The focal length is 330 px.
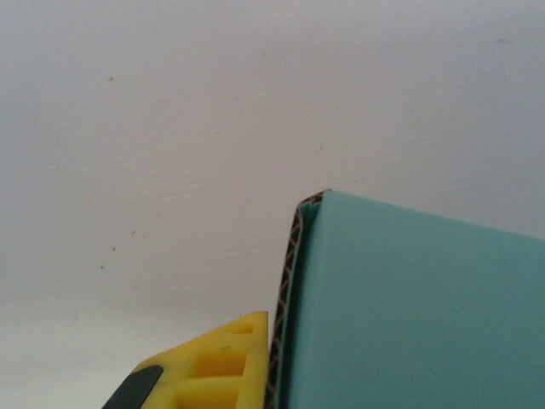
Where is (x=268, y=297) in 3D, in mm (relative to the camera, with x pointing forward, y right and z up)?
(126, 0, -35)

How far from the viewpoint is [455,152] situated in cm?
12.7

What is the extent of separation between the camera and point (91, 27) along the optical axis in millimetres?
143

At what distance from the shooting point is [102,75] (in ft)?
0.46

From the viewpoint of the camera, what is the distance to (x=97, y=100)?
0.459 feet

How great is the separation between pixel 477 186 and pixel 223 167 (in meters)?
0.10

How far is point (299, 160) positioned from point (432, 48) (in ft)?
0.23

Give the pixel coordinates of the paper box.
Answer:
[409,315]

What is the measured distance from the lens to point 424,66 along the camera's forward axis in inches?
5.16

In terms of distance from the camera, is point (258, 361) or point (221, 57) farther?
point (221, 57)

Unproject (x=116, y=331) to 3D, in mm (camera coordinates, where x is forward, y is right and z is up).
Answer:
(130, -60, -49)

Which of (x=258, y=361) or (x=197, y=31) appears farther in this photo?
(x=197, y=31)

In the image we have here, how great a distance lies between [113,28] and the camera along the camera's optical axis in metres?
0.14

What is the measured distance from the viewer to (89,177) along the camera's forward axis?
137 millimetres

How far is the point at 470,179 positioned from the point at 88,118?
155 millimetres

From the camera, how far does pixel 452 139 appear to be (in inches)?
5.02

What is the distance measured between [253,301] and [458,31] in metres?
0.13
